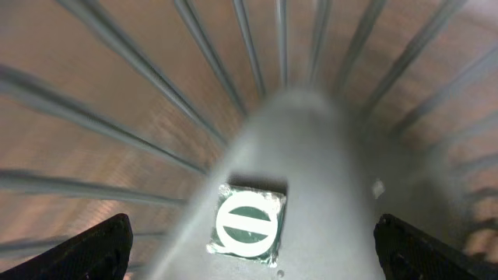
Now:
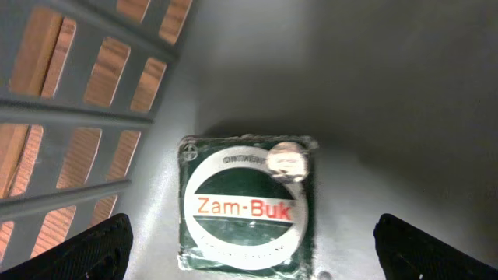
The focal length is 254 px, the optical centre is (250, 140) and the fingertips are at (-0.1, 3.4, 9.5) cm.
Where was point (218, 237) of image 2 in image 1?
[232, 237]
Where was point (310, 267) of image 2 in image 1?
[275, 258]
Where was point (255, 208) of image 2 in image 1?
[254, 221]
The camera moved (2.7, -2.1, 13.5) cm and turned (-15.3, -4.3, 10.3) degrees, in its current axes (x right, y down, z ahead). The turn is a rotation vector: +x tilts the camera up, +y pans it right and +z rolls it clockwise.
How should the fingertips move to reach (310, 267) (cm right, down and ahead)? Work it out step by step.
Same point in image 1: (275, 258)
Lens distortion: small
With the camera's turn undone = (275, 258) rotated by (15.3, 4.3, -10.3) degrees = (305, 177)
Disparity in y = 177 - 267 = -90 px
Pixels from centre = 177 - 140 = 37 px
Depth = (focal length · move down - pixels from centre · move ahead) / disparity = (254 · (-2.1) - 37 · 13.5) / (-90) = (-533.4 - 499.5) / (-90) = -1032.9 / (-90) = 11.5 cm
Right of the camera = (x - centre x) · depth / focal length = (310 - 250) · 11.5 / 254 = 2.7 cm
Down from the camera = (y - centre y) · depth / focal length = (267 - 140) · 11.5 / 254 = 5.8 cm
From the fingertips = (right, down, depth) - fingertips = (2.7, 5.8, 11.5) - (-0.1, 3.4, 9.5) = (2.8, 2.4, 2.0) cm
Between the fingers? no
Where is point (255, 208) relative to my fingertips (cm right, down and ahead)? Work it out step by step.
Same point in image 1: (254, 221)
Lens distortion: small
With the camera's turn undone = (254, 221) rotated by (15.3, 4.3, -10.3) degrees = (280, 148)
Disparity in y = 148 - 208 = -60 px
Pixels from centre = 148 - 140 = 8 px
Depth = (focal length · move down - pixels from centre · move ahead) / disparity = (254 · (-2.1) - 8 · 13.5) / (-60) = (-533.4 - 108) / (-60) = -641.4 / (-60) = 10.7 cm
Right of the camera = (x - centre x) · depth / focal length = (255 - 250) · 10.7 / 254 = 0.2 cm
Down from the camera = (y - centre y) · depth / focal length = (208 - 140) · 10.7 / 254 = 2.9 cm
From the fingertips = (right, down, depth) - fingertips = (0.2, 2.9, 10.7) - (-0.1, 3.4, 9.5) = (0.3, -0.5, 1.2) cm
Between the fingers? maybe
